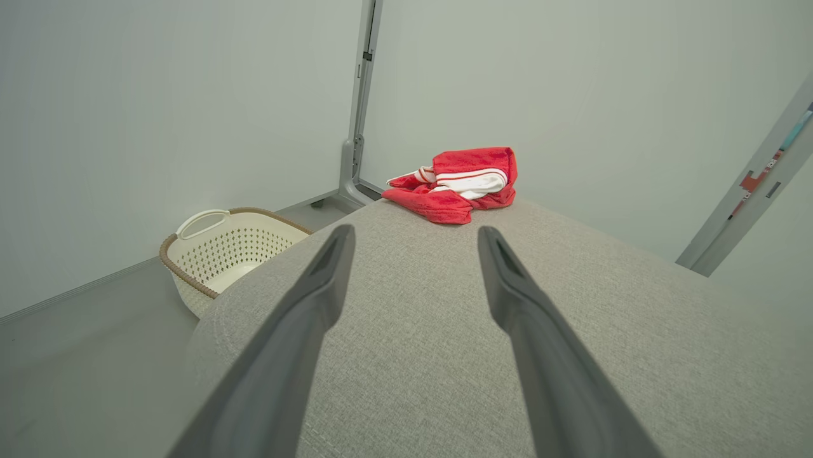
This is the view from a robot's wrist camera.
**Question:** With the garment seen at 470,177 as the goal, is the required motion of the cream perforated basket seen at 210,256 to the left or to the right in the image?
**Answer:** right

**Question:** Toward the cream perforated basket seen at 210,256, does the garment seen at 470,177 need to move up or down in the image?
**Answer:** down

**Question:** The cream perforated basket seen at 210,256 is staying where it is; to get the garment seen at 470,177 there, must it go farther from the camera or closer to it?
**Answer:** farther

